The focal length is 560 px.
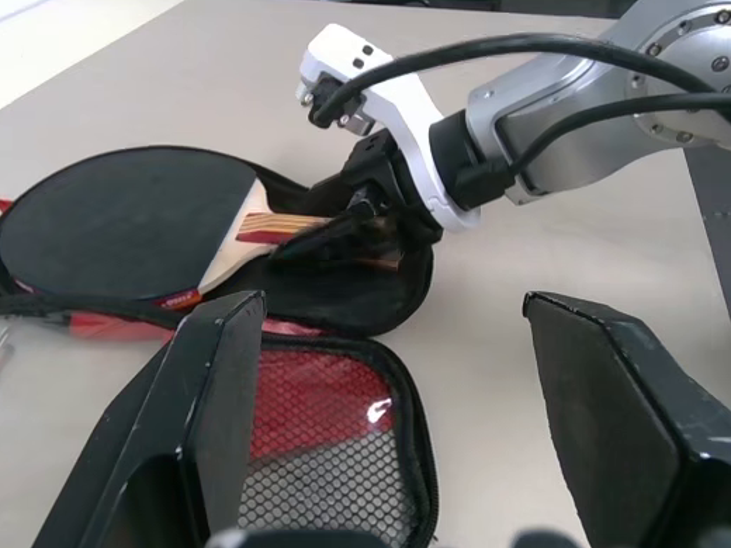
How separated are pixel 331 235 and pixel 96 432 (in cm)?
23.5

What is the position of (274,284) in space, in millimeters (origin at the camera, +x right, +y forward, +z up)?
(-51, 313, -6)

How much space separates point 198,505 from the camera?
2.49 inches

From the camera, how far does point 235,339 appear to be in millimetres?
79

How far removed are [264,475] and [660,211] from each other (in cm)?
31.6

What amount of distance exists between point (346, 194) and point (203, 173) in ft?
0.432

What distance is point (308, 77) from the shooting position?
25.6 cm

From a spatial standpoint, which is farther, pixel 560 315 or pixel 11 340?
pixel 11 340

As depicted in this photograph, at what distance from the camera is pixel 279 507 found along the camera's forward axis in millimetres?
216

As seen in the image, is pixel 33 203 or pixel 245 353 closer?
pixel 245 353

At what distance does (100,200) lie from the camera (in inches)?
14.09

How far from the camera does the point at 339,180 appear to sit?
30.1 cm

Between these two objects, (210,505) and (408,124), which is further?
(408,124)

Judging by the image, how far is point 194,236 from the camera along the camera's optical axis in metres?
0.328

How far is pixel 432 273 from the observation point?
1.057ft

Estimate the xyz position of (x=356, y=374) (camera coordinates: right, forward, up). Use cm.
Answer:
(-0.4, 26.3, -4.7)
